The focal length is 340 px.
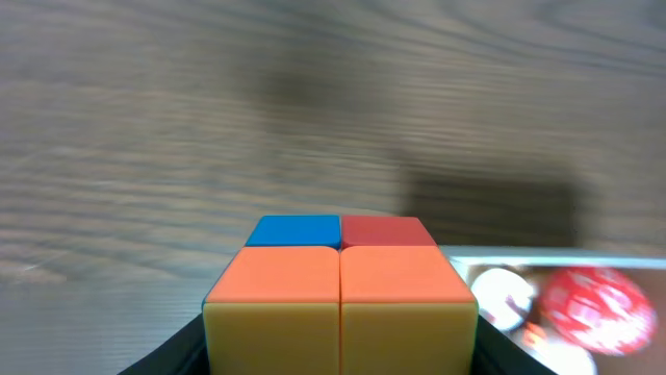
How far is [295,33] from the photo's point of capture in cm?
28.1

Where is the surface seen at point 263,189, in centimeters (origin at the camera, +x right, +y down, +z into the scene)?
(-5.6, 0.1, 26.6)

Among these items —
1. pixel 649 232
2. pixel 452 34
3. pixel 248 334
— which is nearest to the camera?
pixel 248 334

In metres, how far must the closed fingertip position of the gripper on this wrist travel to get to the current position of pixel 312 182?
0.183

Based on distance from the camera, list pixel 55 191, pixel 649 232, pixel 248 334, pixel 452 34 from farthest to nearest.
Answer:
pixel 649 232 > pixel 452 34 > pixel 55 191 > pixel 248 334

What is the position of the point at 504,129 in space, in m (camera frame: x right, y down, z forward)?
(0.155, -0.054, 0.311)

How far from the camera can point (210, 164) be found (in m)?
0.260

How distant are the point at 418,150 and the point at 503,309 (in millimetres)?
148

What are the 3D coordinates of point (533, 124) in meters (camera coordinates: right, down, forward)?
(0.186, -0.060, 0.317)

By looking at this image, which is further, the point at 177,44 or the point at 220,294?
the point at 177,44

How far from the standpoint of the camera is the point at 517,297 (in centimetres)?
27.9

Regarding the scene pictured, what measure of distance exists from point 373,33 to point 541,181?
0.206 m

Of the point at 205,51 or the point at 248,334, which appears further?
the point at 205,51

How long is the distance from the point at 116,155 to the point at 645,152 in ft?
1.593

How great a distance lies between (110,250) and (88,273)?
21mm

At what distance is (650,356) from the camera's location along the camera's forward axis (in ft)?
0.807

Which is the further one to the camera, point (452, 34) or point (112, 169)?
point (452, 34)

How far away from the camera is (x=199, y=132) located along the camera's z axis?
260 mm

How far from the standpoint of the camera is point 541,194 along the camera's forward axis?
0.312 m

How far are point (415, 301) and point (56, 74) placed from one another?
0.991ft

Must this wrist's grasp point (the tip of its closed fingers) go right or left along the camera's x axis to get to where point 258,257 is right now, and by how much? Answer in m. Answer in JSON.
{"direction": "left", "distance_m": 0.018}

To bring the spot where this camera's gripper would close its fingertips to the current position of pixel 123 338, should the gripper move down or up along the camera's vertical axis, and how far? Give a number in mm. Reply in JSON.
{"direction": "down", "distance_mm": 73}

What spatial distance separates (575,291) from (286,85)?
0.269m

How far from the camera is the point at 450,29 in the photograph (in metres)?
0.308

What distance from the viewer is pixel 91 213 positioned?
24.2 cm

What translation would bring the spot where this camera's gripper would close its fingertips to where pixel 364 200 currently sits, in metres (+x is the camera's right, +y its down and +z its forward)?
(0.025, -0.024, 0.185)

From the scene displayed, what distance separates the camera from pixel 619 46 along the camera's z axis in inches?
13.51
